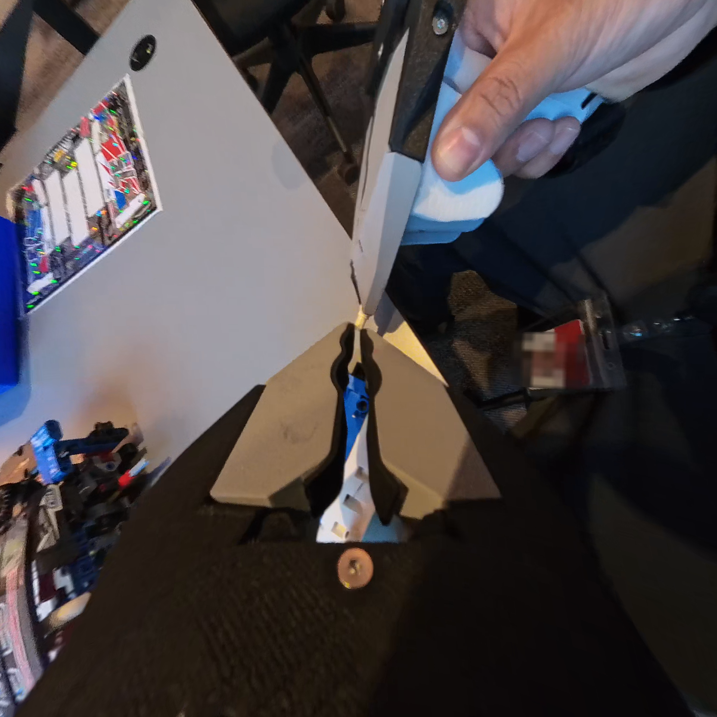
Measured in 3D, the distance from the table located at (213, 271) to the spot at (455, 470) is 22 centimetres.
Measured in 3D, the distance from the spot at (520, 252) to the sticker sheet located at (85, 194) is 40 centimetres.
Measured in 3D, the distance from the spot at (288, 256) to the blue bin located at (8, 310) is 31 centimetres.
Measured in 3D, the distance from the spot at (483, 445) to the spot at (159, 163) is 33 centimetres.
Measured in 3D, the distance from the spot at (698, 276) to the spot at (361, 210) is 22 centimetres.
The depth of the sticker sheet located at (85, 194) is 29 centimetres.
